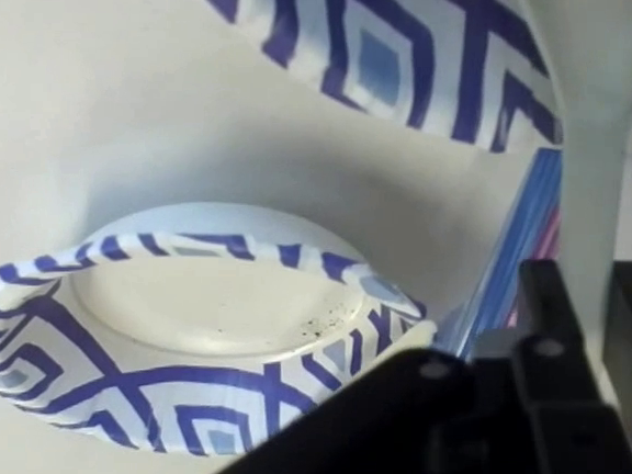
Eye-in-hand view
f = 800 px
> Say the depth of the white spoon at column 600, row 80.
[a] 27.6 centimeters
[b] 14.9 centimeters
[b]
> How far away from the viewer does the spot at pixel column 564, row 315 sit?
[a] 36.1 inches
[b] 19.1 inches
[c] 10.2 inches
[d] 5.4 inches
[d]
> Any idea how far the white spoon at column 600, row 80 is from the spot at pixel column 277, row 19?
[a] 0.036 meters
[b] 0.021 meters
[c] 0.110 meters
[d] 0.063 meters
[d]
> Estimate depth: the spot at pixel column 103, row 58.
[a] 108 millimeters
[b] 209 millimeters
[b]
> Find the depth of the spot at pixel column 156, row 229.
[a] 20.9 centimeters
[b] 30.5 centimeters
[a]
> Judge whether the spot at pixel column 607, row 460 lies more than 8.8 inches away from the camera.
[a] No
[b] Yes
[a]
